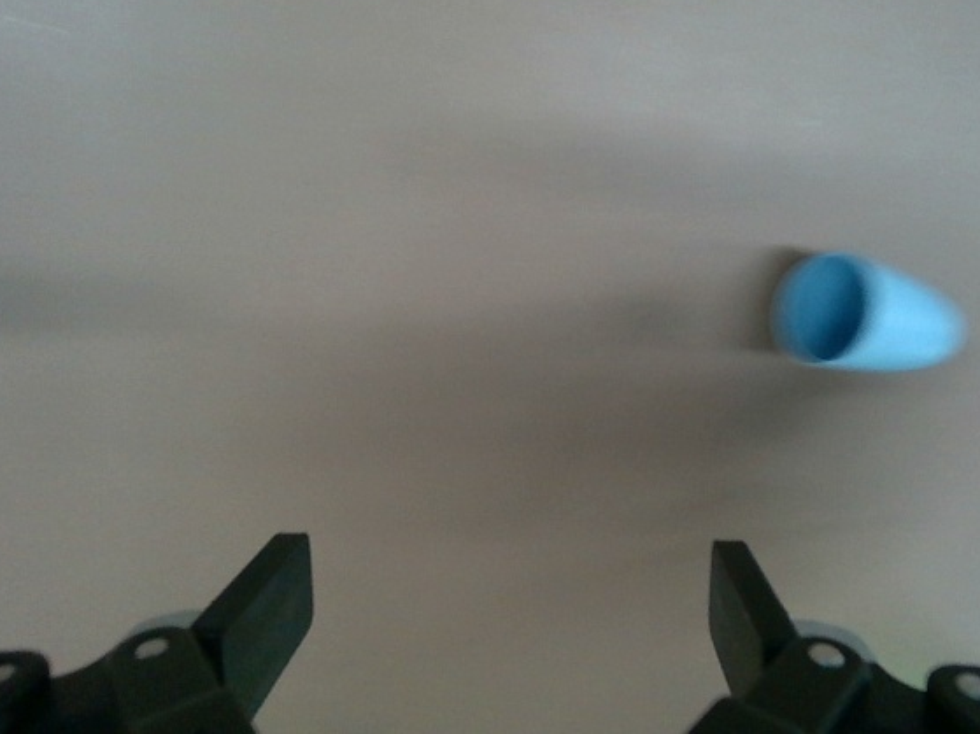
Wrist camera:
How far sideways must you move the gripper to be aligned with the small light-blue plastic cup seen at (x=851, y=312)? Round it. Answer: 22 cm to the right.
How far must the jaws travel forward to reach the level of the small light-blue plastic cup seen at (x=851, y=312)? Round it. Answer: 32 cm.
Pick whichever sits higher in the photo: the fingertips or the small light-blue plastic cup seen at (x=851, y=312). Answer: The small light-blue plastic cup seen at (x=851, y=312).
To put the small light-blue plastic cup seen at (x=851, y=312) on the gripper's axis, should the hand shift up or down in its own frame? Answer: Up.
